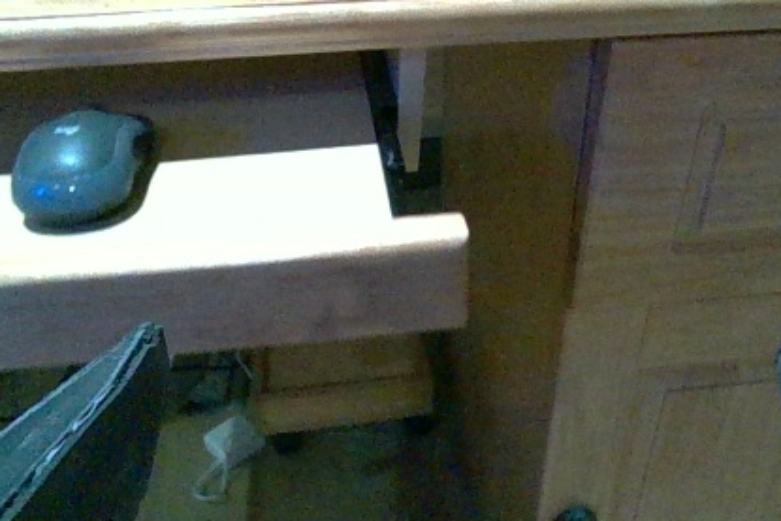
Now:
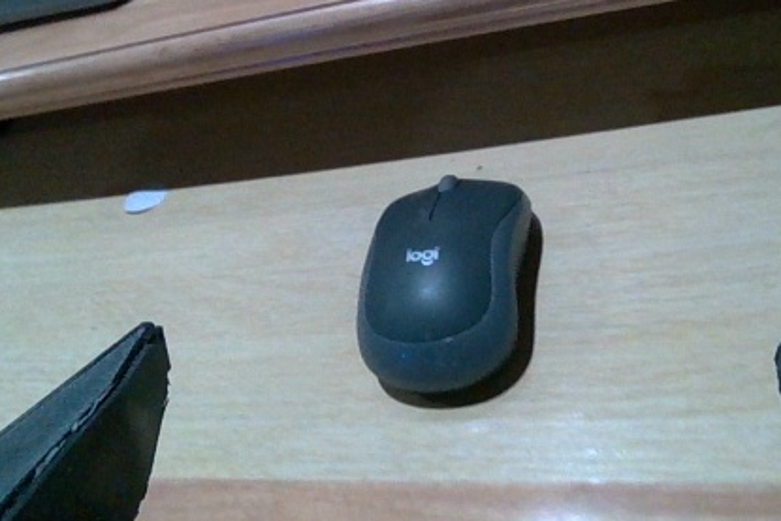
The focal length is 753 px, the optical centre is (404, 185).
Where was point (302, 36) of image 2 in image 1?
out of view
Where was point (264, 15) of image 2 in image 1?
out of view
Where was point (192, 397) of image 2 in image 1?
out of view
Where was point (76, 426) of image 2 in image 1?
on the gripper
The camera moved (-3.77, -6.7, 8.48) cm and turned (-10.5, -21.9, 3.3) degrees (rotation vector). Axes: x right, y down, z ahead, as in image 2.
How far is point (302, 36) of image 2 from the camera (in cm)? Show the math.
Same point in image 1: out of view, so can't triangulate
Depth ≈ 30.7 cm
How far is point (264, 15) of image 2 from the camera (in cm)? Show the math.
Same point in image 1: out of view, so can't triangulate
Depth ≈ 31.7 cm
